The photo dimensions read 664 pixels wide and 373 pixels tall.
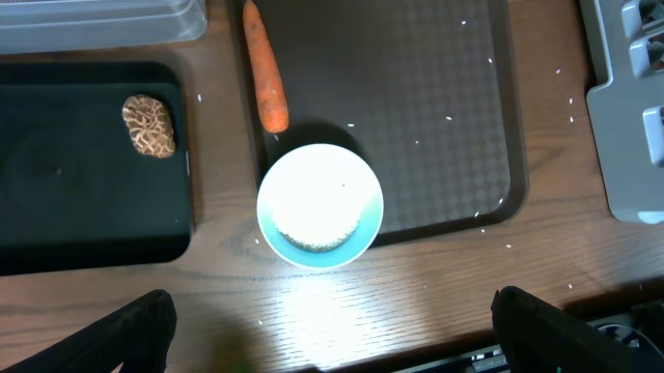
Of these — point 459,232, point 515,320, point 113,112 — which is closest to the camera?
point 515,320

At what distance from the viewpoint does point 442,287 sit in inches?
15.47

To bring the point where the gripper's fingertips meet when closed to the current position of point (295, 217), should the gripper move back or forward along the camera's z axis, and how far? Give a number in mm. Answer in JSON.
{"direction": "forward", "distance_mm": 257}

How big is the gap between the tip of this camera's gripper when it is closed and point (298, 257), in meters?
0.243

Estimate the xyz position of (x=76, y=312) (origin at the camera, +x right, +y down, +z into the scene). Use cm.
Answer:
(-26.2, 12.8, 33.8)

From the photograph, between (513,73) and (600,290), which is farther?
(600,290)

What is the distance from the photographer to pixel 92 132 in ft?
1.088

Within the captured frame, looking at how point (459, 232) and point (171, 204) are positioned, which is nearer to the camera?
point (171, 204)

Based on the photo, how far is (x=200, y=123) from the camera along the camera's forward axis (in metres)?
0.347

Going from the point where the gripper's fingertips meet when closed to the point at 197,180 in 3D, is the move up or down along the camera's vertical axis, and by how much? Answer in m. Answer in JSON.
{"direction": "up", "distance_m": 0.040}

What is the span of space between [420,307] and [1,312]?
43.2 cm

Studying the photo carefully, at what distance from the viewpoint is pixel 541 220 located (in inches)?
16.00

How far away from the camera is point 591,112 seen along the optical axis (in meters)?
0.404

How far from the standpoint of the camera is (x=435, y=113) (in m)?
0.378

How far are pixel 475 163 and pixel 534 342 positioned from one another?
33.7cm

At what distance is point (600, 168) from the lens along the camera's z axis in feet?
1.360

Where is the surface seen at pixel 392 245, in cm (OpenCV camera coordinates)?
(6.5, 6.5, 37.5)

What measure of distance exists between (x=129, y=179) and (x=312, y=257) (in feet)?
0.661

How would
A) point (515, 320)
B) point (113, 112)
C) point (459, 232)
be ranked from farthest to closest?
1. point (459, 232)
2. point (113, 112)
3. point (515, 320)

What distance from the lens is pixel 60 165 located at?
329 mm

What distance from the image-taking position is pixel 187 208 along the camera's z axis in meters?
0.340

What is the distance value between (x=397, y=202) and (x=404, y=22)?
0.199 meters

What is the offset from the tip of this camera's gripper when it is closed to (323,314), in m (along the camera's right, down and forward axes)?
(-0.012, 0.108, 0.279)

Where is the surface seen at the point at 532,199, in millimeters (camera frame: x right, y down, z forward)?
(239, 15, 404)

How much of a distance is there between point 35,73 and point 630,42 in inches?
23.48

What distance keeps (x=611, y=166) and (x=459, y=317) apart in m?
0.258
